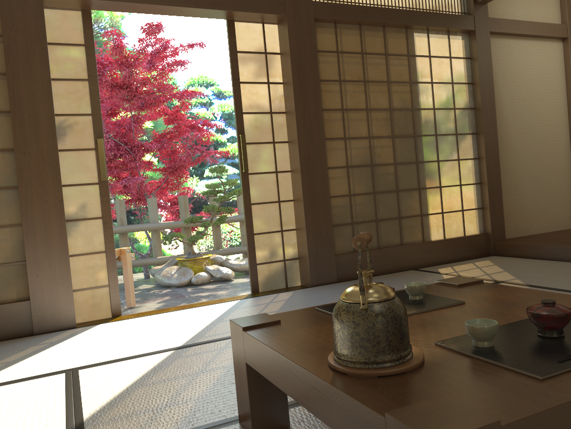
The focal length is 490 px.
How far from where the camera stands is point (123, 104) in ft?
22.1

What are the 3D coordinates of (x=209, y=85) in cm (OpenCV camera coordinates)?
(-158, -268, 1025)

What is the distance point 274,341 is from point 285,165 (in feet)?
9.67

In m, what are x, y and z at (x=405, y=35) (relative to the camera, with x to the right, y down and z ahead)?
(1.12, -1.67, 4.61)

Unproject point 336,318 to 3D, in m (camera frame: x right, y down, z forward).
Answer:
(0.11, 0.23, 1.11)

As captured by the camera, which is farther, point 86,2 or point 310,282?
point 310,282

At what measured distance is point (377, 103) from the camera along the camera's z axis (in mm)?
4478

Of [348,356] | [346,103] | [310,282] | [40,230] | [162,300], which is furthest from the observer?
[162,300]

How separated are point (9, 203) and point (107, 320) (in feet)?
3.39

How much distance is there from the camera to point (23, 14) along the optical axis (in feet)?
10.6

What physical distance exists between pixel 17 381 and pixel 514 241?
14.1 ft

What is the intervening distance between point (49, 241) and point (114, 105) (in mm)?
3924

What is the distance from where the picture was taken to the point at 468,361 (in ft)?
3.55

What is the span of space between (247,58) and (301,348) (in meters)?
3.26

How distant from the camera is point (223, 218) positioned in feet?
19.7

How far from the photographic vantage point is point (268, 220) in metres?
4.15

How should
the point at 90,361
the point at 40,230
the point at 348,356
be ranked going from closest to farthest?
the point at 348,356 < the point at 90,361 < the point at 40,230

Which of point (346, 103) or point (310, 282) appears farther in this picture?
point (346, 103)

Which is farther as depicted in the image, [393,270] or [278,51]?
[393,270]

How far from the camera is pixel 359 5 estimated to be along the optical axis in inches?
170

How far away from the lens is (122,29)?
380 inches

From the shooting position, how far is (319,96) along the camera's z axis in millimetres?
4130

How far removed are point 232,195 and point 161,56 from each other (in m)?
3.20
